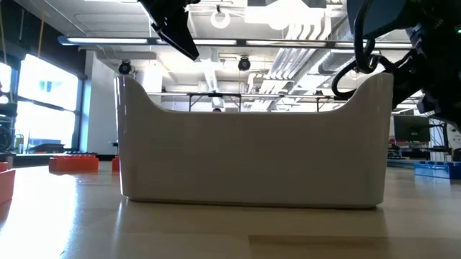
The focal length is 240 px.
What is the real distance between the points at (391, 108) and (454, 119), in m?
0.080
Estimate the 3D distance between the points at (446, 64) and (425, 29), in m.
0.046
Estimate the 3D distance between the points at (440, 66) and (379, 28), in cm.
7.2
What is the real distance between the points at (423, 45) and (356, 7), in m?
0.083
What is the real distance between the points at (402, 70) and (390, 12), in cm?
6.1
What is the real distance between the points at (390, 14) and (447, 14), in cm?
7.9
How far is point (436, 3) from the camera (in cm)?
22.2
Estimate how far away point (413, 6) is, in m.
0.211
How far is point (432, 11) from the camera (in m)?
0.241
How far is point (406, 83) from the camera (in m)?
0.234
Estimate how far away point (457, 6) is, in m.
0.231
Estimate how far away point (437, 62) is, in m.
0.234
